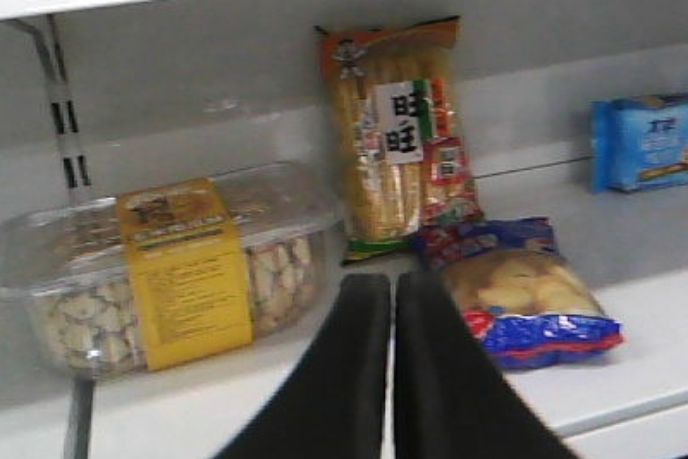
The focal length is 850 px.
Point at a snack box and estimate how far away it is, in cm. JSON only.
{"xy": [64, 262], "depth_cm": 57.7}
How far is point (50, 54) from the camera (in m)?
0.708
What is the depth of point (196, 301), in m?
0.575
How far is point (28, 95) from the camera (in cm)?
71.2
